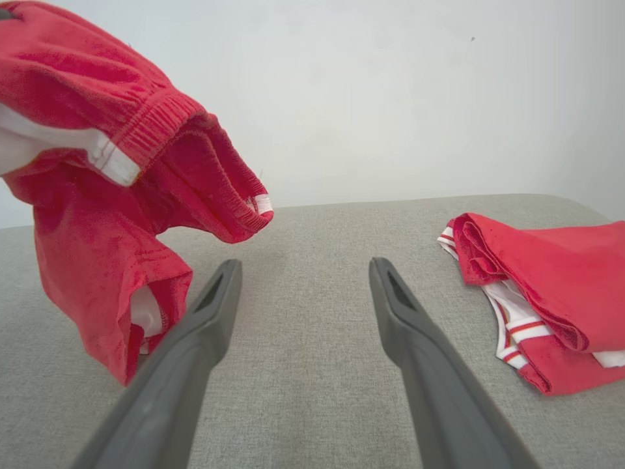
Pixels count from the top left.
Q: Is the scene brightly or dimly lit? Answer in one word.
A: Brightly
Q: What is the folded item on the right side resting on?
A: A grey fabric-like surface
Q: Tell me the distance from the camera to the spot at pixel <383, 428>. Answer in centimetres. Number only.
A: 19.7
Q: Which one is more in the foreground, the garment at <95, 196> or the spot at pixel <480, 182>?
A: garment at <95, 196>
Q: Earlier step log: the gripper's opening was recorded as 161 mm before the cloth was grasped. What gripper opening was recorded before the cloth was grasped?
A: 161 mm
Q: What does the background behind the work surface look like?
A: It is a plain, pale wall.
Q: The spot at pixel <511, 392> — depth? Answer in centimetres. Number only.
A: 20.6
